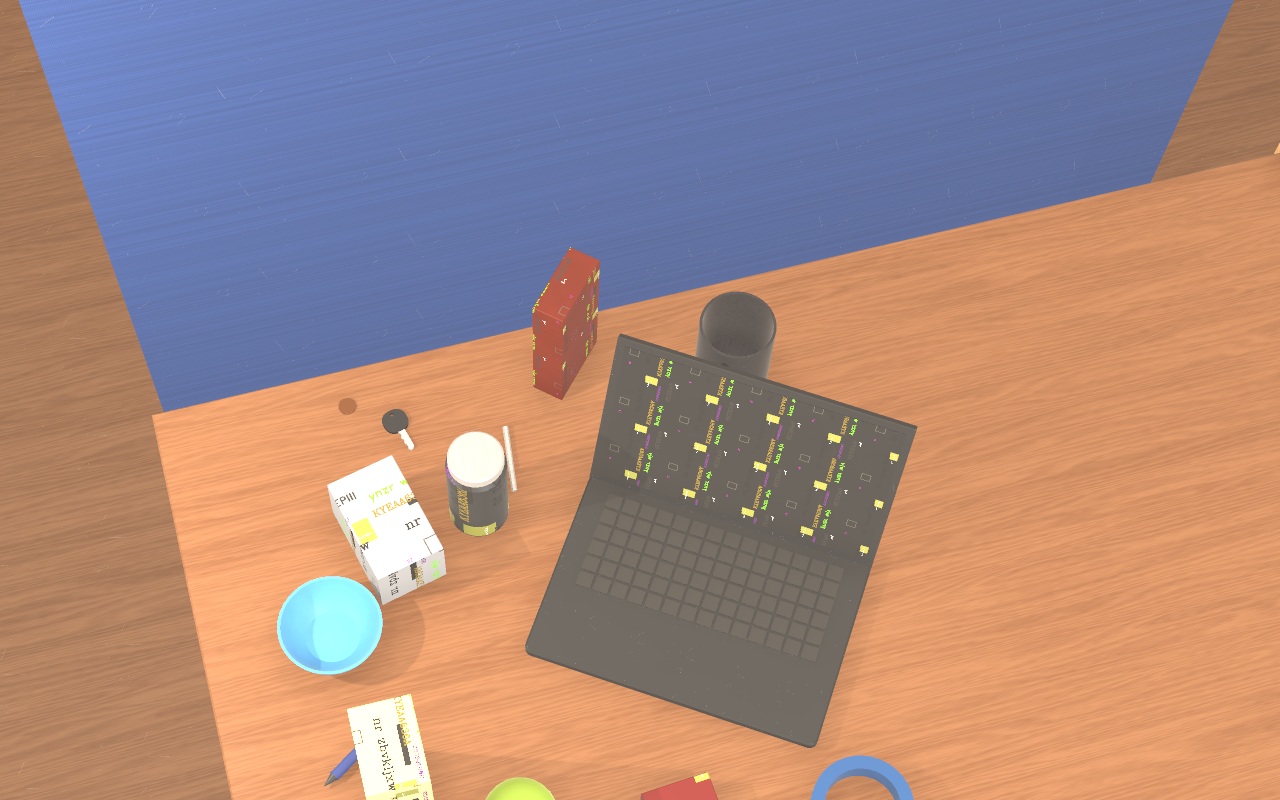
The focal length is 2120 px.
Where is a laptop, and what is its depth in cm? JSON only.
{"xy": [721, 541], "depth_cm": 225.1}
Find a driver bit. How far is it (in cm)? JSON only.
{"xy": [509, 458], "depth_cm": 229.3}
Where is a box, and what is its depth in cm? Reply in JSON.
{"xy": [565, 323], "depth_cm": 219.2}
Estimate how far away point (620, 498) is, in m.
2.268
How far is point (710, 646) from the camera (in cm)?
219.5
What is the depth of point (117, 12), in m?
2.036
